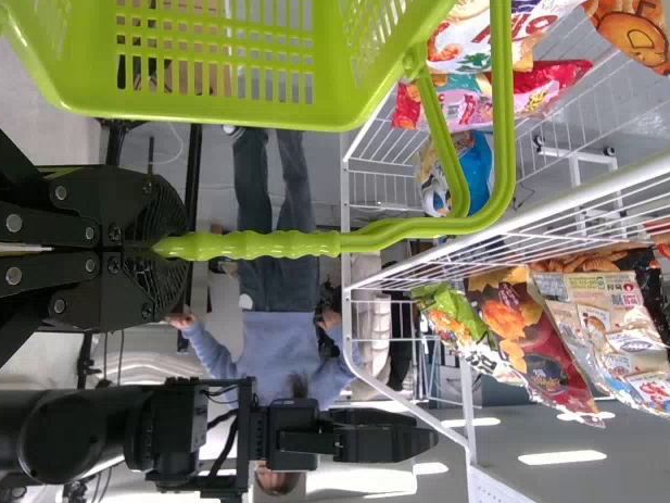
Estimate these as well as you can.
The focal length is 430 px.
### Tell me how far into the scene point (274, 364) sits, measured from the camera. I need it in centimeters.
about 165.6 centimeters

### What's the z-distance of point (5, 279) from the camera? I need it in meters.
about 0.111 meters

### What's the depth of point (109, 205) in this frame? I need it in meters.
about 0.150 meters

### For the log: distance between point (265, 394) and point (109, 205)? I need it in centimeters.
about 162.1 centimeters

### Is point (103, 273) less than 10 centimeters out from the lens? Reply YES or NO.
NO

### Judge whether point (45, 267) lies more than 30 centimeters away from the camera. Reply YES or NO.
NO

